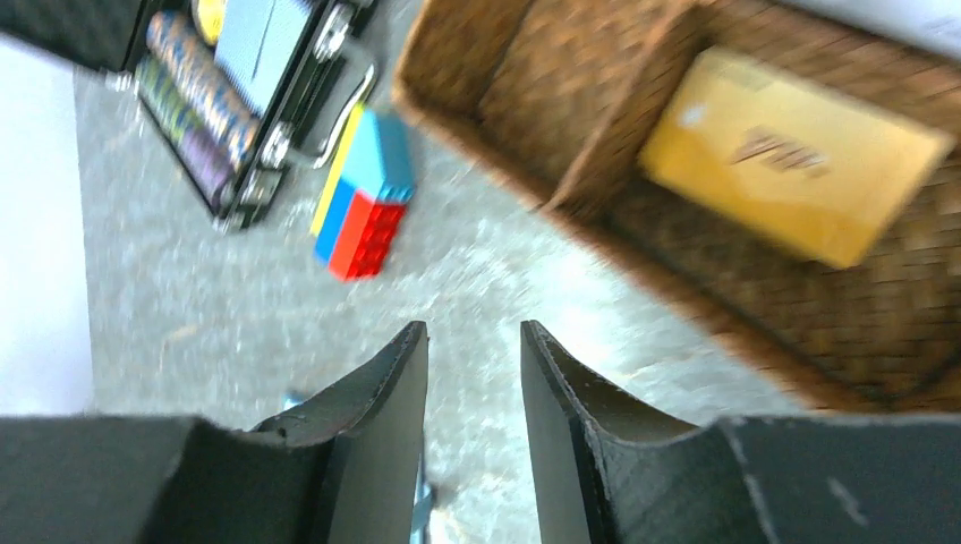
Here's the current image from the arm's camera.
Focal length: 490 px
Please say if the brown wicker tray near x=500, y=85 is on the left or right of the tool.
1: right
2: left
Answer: 1: right
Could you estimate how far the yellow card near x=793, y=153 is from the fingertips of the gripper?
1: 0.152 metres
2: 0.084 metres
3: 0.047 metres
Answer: 1: 0.152 metres
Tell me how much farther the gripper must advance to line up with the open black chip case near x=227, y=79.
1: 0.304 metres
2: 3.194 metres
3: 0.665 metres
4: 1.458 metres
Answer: 1: 0.304 metres
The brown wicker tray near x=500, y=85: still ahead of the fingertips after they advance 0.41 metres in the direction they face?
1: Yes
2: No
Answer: 2: No
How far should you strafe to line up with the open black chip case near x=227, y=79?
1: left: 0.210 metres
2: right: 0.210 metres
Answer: 1: left: 0.210 metres
